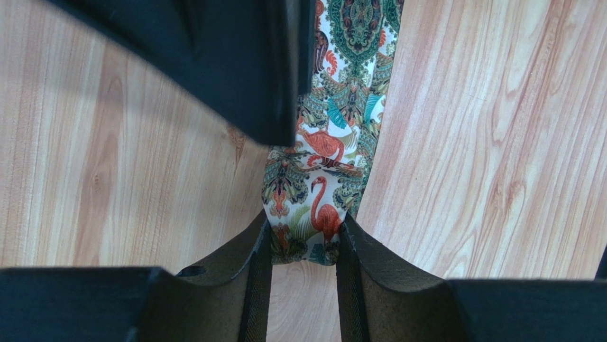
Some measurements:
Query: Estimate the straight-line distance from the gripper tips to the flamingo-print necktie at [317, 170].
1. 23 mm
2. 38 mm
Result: 2
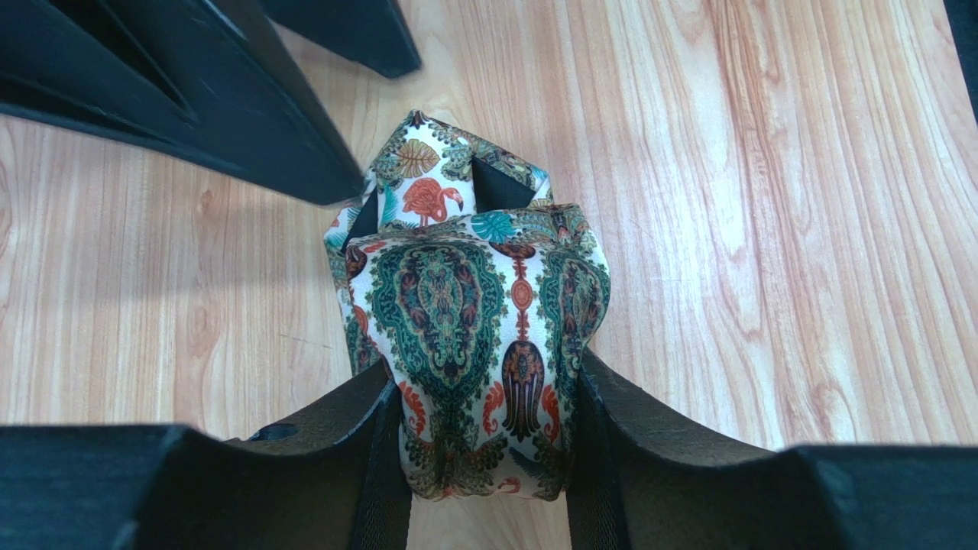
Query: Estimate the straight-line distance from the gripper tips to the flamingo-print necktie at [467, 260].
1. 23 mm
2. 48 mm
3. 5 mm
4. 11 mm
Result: 2
